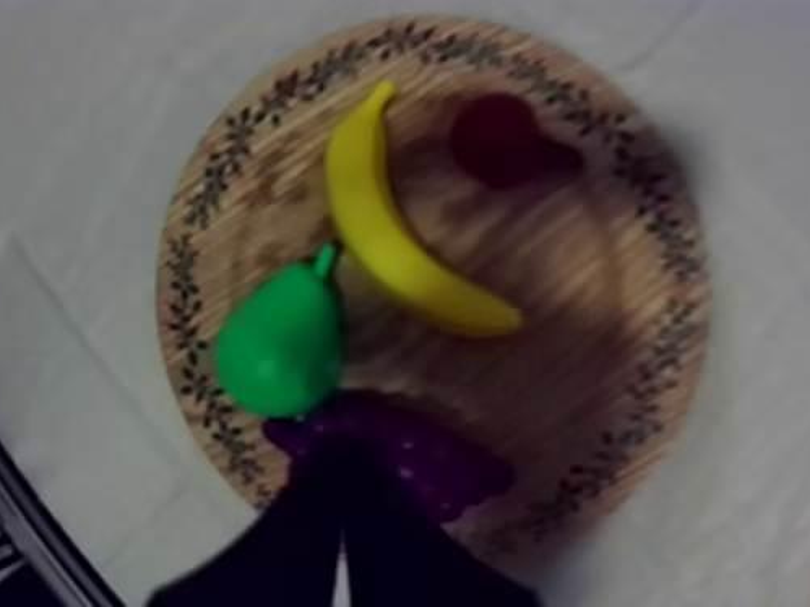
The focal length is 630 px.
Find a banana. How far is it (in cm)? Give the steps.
Position in the image: (426, 288)
Opposite edges: (344, 119), (463, 335)
Size in the image = sqrt((463 - 344)**2 + (335 - 119)**2) = 247 px
Actual size ~ 12.9 cm
Distance from the camera = focal length * actual size / size in the image = 630 * 12.9 / 247 = 32.9 cm
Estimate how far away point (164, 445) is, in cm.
37.6
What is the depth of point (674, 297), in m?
0.294
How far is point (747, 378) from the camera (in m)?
0.293
